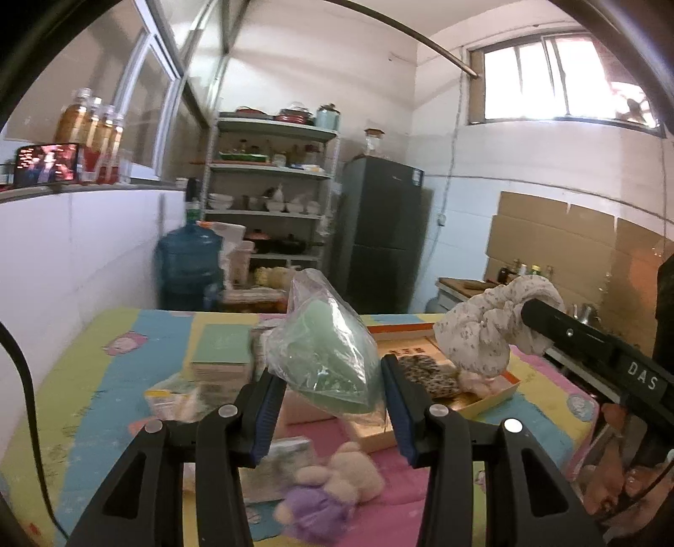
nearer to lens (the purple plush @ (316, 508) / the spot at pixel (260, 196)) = The purple plush @ (316, 508)
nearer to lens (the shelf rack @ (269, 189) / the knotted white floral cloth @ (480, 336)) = The knotted white floral cloth
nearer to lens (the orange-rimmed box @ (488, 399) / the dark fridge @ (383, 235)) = The orange-rimmed box
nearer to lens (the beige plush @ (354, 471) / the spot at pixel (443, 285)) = The beige plush @ (354, 471)
